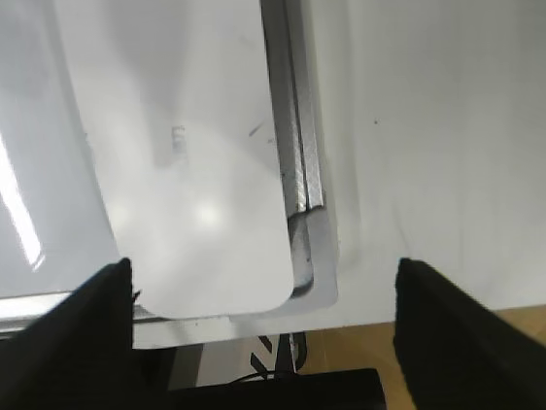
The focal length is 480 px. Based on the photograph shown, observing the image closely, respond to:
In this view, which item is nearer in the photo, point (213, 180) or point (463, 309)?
point (463, 309)

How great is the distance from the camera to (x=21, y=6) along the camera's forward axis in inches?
6.72

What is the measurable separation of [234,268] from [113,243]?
0.224 feet

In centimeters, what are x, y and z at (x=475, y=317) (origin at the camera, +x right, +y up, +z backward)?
(3.7, -2.0, -8.9)

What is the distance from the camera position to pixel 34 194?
202mm

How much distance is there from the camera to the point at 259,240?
0.546 feet

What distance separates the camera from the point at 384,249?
0.21 m

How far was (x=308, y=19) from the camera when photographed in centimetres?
17.0

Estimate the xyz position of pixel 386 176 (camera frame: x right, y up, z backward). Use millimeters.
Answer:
(46, 12, -196)

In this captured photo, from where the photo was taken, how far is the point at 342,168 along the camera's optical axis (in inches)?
7.66

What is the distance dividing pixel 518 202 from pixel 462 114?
1.85 inches

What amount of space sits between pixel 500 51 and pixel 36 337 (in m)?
0.17

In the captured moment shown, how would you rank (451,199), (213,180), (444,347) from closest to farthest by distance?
(444,347), (213,180), (451,199)

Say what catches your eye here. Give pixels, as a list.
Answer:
- eraser [178,143]

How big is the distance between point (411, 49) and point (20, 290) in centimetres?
19.8

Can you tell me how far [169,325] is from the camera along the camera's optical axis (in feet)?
0.73

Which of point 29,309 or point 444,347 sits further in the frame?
point 29,309

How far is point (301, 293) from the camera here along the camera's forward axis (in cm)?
19.8
